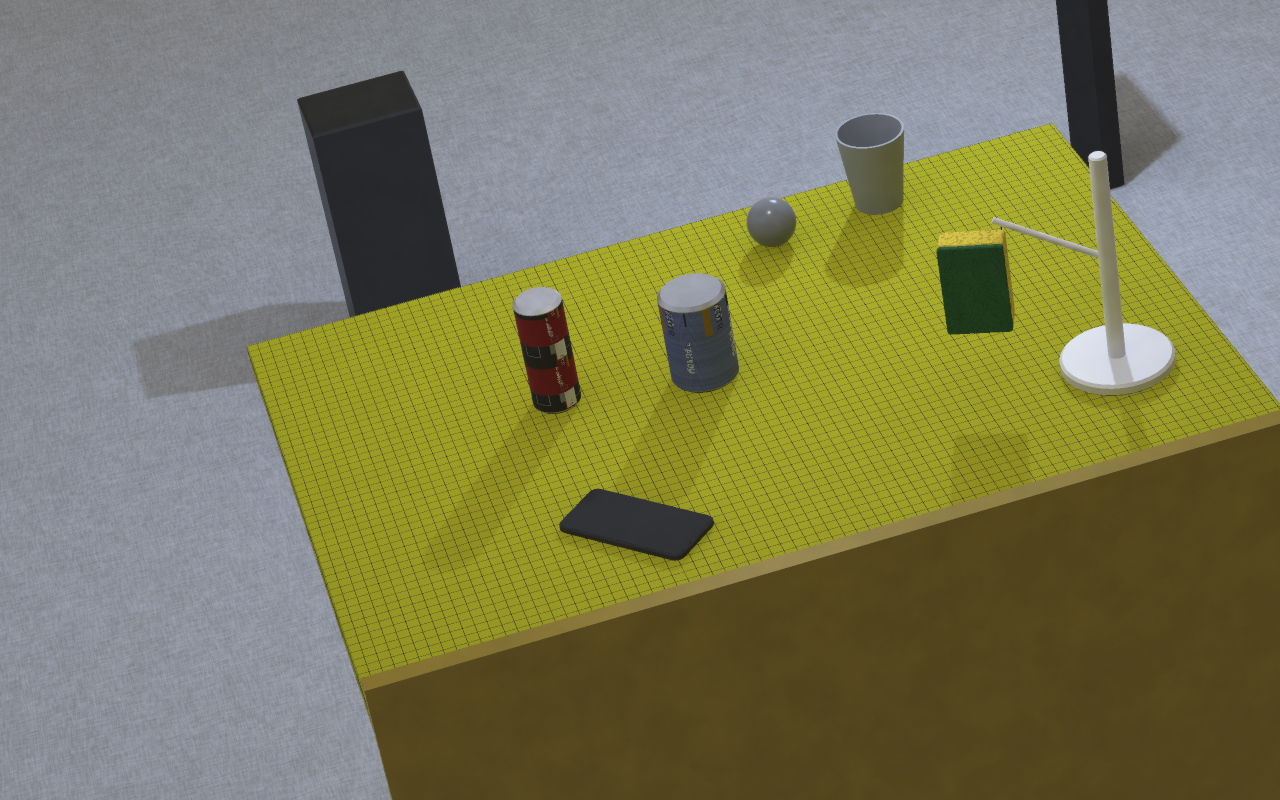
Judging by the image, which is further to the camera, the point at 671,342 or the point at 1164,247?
the point at 1164,247

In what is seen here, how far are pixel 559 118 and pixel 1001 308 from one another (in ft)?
7.70

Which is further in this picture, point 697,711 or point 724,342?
point 724,342

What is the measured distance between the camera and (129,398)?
5.35 meters

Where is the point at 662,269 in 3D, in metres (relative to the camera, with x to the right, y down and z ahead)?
(0.026, -0.148, 3.966)

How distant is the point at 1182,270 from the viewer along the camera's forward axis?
518.1 cm

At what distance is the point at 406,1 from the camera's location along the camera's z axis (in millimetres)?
6322

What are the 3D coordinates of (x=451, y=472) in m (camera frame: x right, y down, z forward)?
(-0.199, 0.077, 3.694)

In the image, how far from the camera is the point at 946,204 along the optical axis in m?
3.98

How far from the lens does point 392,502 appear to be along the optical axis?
12.024 feet

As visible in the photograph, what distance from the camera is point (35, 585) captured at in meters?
4.97

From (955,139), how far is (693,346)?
1983 mm

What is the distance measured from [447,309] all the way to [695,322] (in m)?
0.39

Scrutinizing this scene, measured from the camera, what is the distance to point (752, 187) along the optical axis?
5.58m

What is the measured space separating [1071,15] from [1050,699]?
2.25 meters

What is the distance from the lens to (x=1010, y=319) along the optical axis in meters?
3.62
